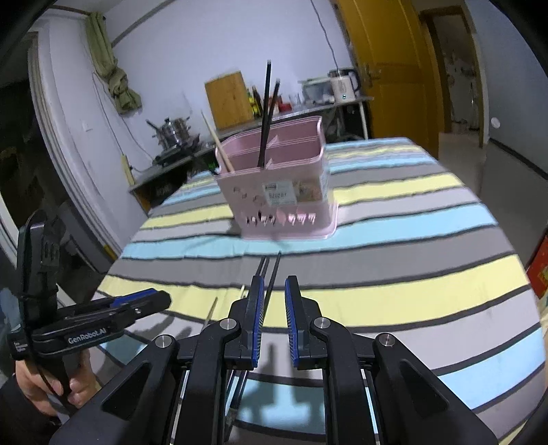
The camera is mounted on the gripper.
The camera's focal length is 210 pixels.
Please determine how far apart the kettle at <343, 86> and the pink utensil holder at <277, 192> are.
129.0 centimetres.
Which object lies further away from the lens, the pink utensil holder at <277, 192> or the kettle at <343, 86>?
The kettle.
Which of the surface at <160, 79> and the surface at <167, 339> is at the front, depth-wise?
The surface at <167, 339>.
